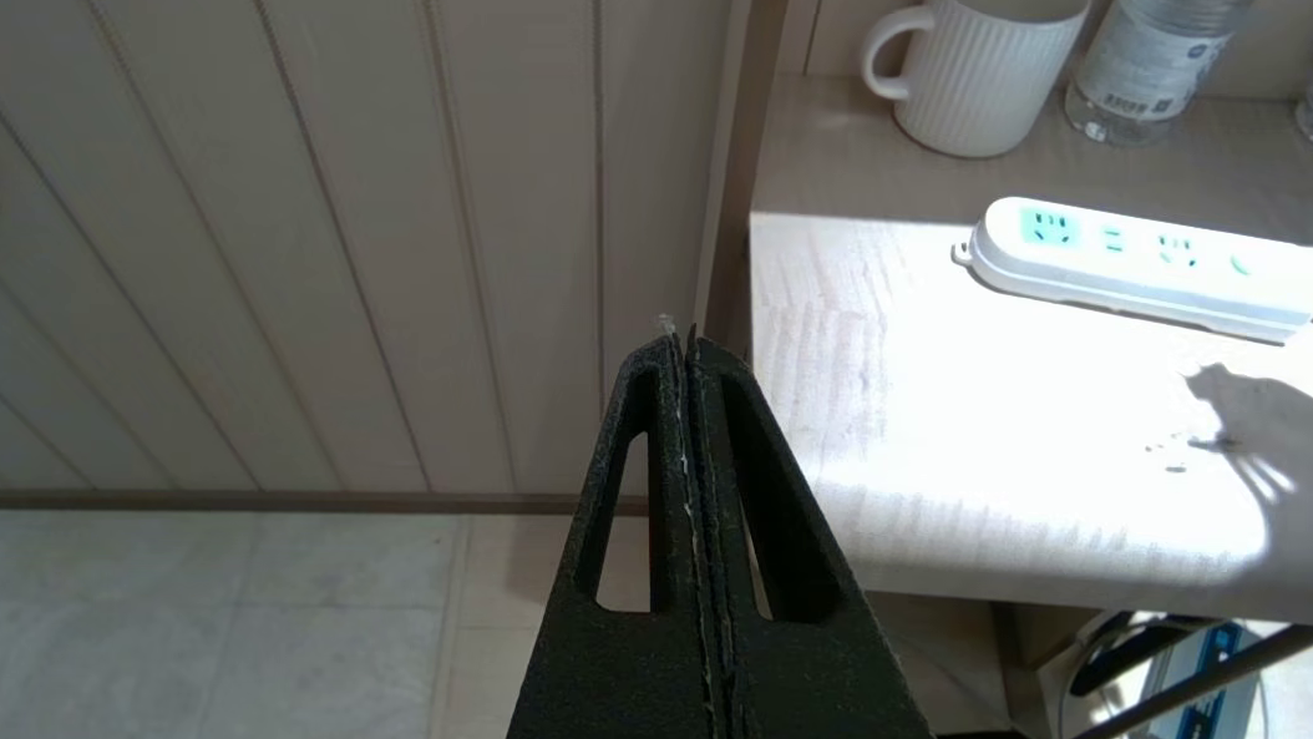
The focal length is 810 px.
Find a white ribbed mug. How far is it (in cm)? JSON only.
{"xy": [1022, 44], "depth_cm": 47.9}
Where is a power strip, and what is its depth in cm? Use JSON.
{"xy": [1060, 253], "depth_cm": 45.4}
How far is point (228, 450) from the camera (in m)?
1.165
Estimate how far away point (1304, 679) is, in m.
1.097
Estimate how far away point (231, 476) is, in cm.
122.6
